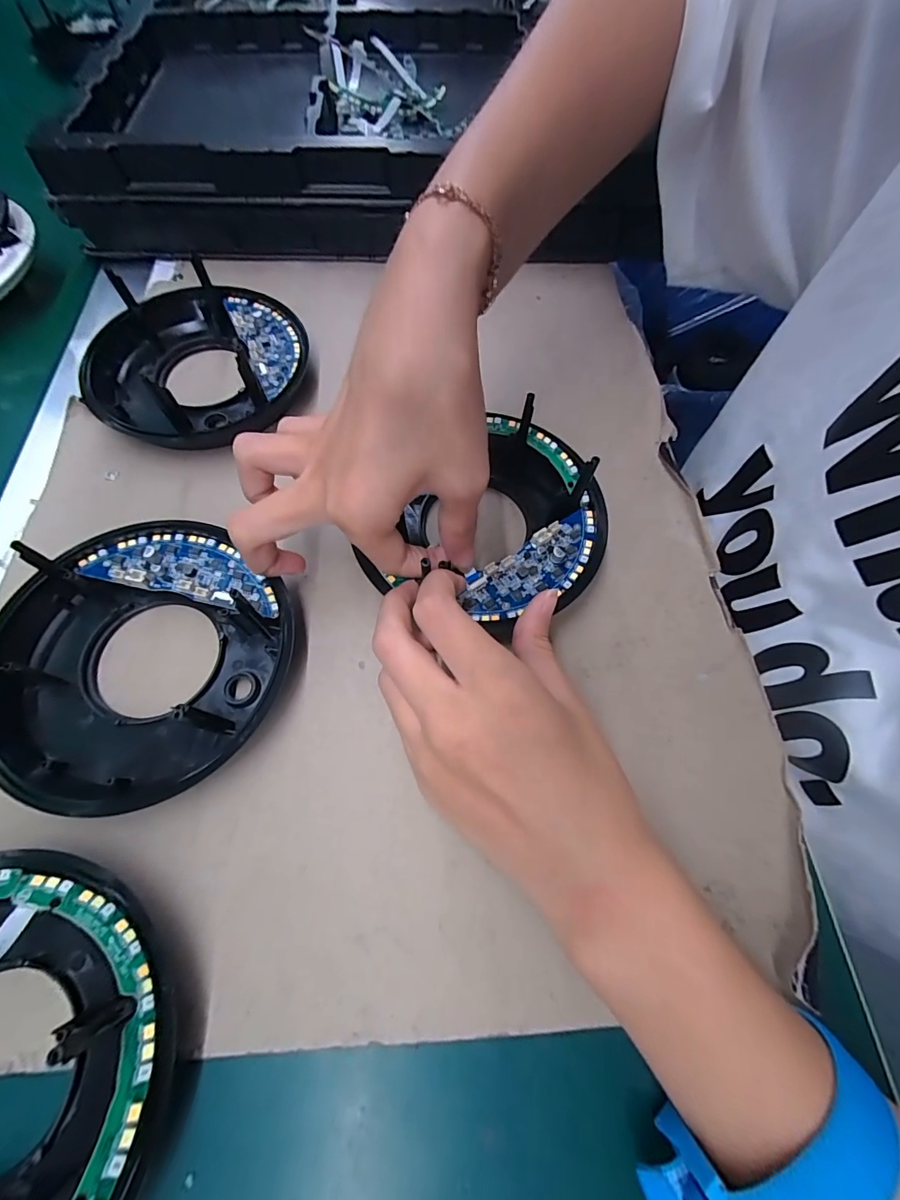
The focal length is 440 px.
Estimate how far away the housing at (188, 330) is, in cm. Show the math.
Edges: (79, 368), (311, 368)
Physical size ≈ 14.1 cm
Size in pixels = 311 − 79 = 232 px
Distance from the camera = focal length × physical size / size in pixels = 440 × 14.1 / 232 = 26.7 cm
